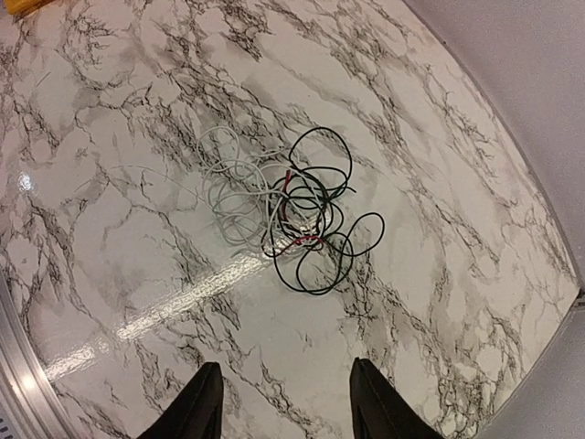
Is the surface at [123, 265] nearer to the point the photo was taken from than the surface at [505, 356]?
=> yes
Is the surface at [192, 396] nearer to the point the photo was taken from than the surface at [393, 353]?
=> yes
Is the surface at [289, 415] nearer to the point the photo was taken from than the surface at [514, 327]?
=> yes
If I'm looking through this camera, how far away is the surface at [335, 316]? Tell me briefly.
=> Approximately 29.8cm.
